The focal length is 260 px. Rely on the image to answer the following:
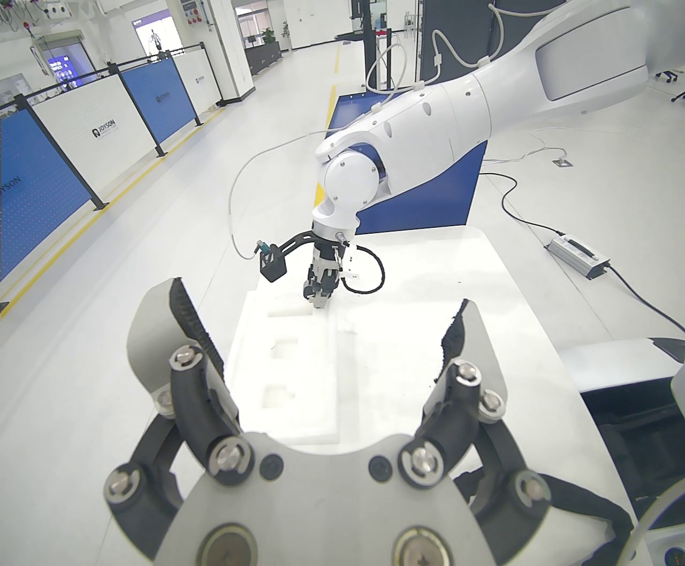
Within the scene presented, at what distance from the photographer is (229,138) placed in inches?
147.53

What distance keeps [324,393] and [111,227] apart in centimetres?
303.3

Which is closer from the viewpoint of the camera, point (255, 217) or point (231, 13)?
point (255, 217)

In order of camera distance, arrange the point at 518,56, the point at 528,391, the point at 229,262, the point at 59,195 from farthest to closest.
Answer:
the point at 59,195, the point at 229,262, the point at 528,391, the point at 518,56

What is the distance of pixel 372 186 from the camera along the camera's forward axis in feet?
1.168

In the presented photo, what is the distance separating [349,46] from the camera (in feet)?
19.002

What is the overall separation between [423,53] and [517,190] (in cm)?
256.0

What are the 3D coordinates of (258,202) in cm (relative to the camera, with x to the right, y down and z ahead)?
(-61.1, -74.4, 224.9)

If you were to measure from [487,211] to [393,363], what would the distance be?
1.733 m

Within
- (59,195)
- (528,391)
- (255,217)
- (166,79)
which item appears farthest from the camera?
(166,79)

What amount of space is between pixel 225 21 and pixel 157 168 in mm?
3648

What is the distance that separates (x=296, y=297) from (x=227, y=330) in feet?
3.006

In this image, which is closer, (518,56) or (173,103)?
(518,56)

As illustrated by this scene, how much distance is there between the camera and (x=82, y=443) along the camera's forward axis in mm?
1020

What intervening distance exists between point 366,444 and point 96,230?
3243 millimetres

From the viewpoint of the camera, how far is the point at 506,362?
1.421 feet

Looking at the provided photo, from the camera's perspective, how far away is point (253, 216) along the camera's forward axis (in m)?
2.113

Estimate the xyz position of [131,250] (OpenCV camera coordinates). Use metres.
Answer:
(-1.613, -0.303, 2.049)

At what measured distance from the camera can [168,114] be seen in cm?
393.0

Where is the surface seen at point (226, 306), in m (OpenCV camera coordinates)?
(-0.575, 0.110, 1.457)

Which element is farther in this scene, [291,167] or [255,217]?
[291,167]

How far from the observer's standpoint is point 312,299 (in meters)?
0.527

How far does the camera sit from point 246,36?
5462 mm
